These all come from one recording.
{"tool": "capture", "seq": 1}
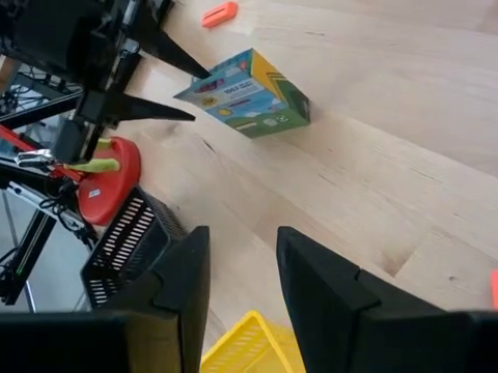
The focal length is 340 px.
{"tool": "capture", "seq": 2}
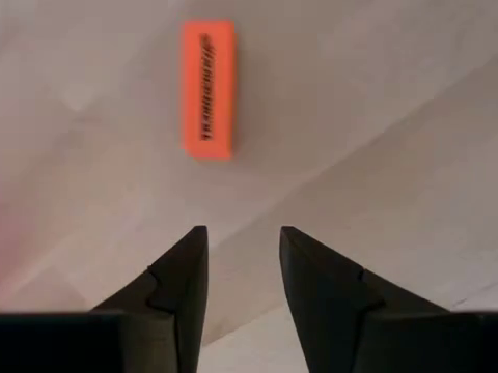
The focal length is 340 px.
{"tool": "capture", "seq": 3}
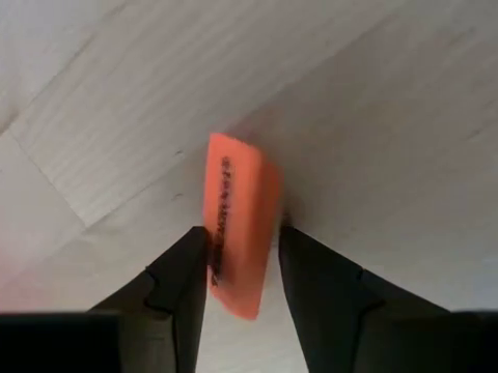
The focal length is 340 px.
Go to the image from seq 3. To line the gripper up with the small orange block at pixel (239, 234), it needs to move 4 millimetres to the left.
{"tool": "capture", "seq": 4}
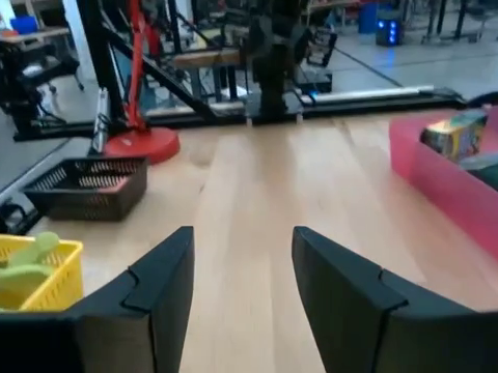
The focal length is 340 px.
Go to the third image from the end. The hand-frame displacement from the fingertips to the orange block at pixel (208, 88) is 14 millimetres to the left, 44 millimetres up and 54 millimetres forward.
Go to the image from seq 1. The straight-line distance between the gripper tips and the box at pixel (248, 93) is 203 millimetres.
